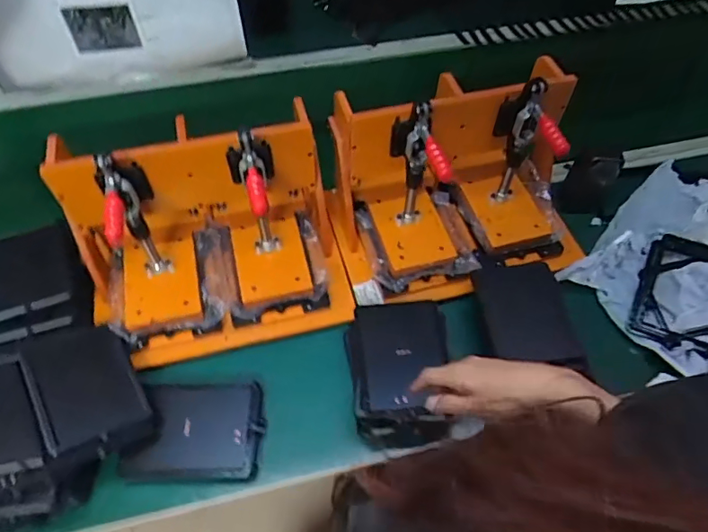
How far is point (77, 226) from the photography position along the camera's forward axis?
27.72 inches

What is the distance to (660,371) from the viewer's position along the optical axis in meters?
0.726

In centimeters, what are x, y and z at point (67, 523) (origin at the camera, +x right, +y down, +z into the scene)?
(-34.5, 31.0, 62.5)

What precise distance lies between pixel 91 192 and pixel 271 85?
1.889ft

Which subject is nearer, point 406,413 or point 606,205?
point 406,413

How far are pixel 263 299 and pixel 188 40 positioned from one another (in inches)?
13.69

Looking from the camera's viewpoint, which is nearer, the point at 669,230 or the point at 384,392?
the point at 384,392

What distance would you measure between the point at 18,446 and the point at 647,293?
2.850 feet

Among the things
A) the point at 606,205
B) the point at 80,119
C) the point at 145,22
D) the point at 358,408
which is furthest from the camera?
the point at 80,119

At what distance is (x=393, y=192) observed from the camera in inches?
35.05

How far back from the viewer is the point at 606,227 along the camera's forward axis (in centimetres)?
84.6

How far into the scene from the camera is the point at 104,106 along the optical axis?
1.132 metres

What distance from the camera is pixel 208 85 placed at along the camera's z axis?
111.5 centimetres

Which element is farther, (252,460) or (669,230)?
(669,230)

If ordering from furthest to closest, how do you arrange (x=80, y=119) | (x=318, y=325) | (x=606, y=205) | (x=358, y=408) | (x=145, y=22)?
(x=80, y=119), (x=606, y=205), (x=318, y=325), (x=358, y=408), (x=145, y=22)

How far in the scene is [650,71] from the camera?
3.552 ft

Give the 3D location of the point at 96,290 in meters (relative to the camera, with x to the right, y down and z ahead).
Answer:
(-0.384, 0.037, 0.773)

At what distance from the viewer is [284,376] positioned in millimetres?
764

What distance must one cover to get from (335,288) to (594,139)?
64.2cm

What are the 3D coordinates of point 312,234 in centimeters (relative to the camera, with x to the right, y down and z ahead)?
(-6.7, -5.0, 83.5)

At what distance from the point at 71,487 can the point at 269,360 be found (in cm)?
28.5

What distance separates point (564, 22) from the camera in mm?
1158

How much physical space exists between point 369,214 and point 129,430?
463 millimetres
